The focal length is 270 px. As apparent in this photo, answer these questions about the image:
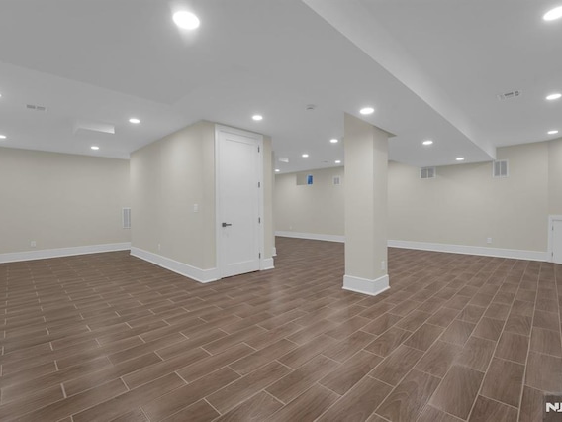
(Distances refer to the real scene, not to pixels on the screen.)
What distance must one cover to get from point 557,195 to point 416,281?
4258mm

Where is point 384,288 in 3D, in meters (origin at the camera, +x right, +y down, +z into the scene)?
(1.59, 1.19, 4.07)

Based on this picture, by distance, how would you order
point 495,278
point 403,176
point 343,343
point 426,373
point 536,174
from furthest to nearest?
point 403,176, point 536,174, point 495,278, point 343,343, point 426,373

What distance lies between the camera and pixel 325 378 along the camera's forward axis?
2.01 m

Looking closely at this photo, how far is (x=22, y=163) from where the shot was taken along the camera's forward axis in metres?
6.83

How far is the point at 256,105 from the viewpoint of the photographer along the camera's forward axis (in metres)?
3.80

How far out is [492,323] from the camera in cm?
292

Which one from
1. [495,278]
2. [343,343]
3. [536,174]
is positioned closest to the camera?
[343,343]

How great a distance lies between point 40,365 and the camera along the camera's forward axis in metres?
2.28

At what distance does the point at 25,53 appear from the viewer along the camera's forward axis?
91.9 inches

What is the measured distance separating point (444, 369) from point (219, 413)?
5.67 feet

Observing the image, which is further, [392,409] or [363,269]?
[363,269]

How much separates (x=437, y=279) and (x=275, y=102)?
159 inches

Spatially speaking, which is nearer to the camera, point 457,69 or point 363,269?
point 457,69

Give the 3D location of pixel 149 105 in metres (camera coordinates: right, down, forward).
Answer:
(-1.89, -1.52, 3.95)

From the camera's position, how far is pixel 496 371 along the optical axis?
2.05 meters

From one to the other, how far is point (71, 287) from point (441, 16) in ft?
19.5

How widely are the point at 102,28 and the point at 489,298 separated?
17.2 feet

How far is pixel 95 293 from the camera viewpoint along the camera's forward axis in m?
4.14

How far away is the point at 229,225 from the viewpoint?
4.87 m

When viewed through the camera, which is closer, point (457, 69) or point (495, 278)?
point (457, 69)

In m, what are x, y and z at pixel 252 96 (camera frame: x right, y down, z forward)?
(-0.36, -1.47, 3.48)

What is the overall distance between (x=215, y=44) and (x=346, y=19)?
972 mm
